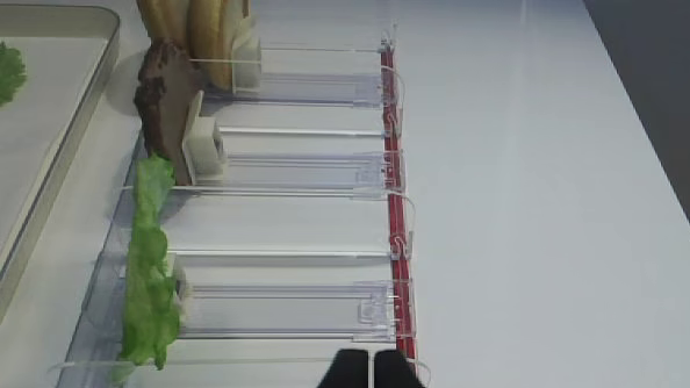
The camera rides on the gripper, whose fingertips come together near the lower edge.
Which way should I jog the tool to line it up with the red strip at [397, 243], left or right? Going by the photo, right.
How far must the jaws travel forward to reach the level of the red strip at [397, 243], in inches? Approx. 9.8 inches.
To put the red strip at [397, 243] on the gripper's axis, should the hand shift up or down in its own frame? It's down.
